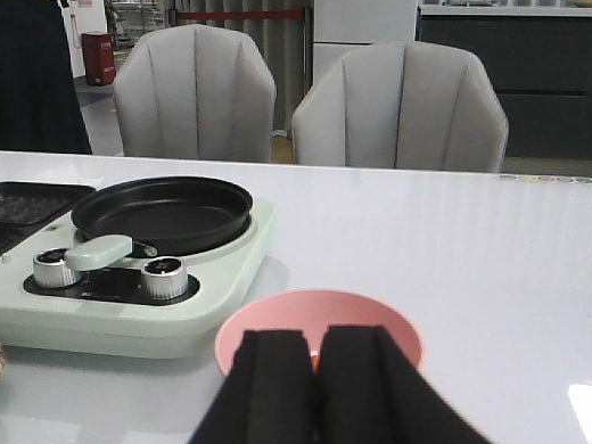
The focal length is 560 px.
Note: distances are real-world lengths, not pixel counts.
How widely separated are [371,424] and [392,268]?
1.650 feet

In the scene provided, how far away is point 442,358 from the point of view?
0.44 meters

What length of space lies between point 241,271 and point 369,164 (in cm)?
93.9

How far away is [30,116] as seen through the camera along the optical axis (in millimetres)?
2201

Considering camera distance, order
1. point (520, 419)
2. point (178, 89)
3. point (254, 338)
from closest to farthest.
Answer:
1. point (254, 338)
2. point (520, 419)
3. point (178, 89)

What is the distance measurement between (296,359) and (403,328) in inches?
11.35

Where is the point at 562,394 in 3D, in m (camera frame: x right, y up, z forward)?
(0.190, -0.122, 0.401)

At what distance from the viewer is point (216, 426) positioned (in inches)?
3.22

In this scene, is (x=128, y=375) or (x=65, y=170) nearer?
(x=128, y=375)

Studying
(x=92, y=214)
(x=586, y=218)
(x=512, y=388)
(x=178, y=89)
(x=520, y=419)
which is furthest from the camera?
(x=178, y=89)

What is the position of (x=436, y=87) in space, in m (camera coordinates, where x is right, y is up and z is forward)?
(0.321, 0.308, 1.277)

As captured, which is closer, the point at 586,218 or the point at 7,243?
the point at 7,243

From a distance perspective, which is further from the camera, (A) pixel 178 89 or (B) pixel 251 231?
(A) pixel 178 89

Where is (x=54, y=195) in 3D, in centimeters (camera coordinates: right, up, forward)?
(-26.3, 2.9, 61.5)

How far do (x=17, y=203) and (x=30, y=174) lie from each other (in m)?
0.30

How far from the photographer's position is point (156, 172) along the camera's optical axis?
87.9cm

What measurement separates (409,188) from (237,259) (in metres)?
0.41

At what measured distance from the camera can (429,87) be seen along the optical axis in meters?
1.29

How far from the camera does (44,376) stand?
0.42 meters

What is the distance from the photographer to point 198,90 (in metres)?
1.79

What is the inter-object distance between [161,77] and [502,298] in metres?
1.46

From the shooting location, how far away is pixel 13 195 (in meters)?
0.62

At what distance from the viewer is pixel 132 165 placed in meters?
0.91
